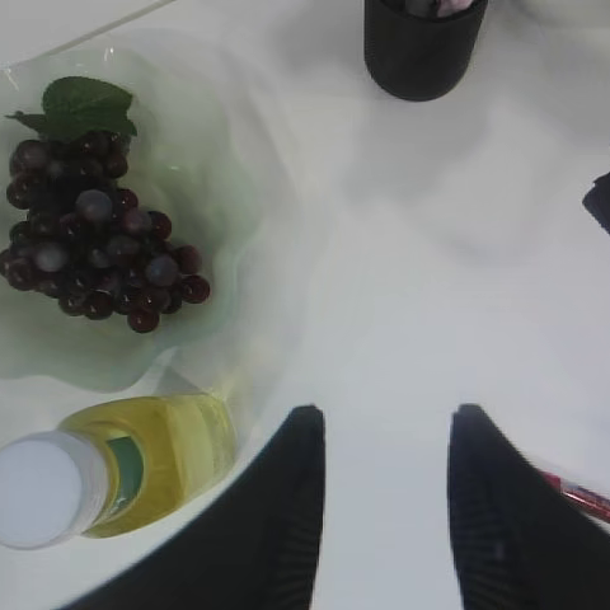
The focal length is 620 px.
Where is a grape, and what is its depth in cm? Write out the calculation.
Pixel: (93, 203)
Endpoints: (94, 189), (94, 221)
Apparent size = 221 − 189 = 32 px
True size ≈ 1.8 cm
Distance = focal length × true size ÷ apparent size = 620 × 1.8 ÷ 32 = 34.9 cm
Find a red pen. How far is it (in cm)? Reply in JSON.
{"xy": [585, 496], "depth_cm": 41.5}
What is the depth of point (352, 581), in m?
0.410
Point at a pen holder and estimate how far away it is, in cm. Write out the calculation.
Pixel: (416, 56)
Endpoints: (365, 50), (472, 50)
Apparent size = 472 − 365 = 107 px
True size ≈ 7.5 cm
Distance = focal length × true size ÷ apparent size = 620 × 7.5 ÷ 107 = 43.5 cm
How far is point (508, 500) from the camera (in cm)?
8.4
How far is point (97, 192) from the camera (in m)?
0.363
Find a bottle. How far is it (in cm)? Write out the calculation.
Pixel: (122, 463)
Endpoints: (84, 409), (125, 531)
Apparent size = √((125 − 84)² + (531 − 409)²) = 129 px
True size ≈ 5.8 cm
Distance = focal length × true size ÷ apparent size = 620 × 5.8 ÷ 129 = 27.9 cm
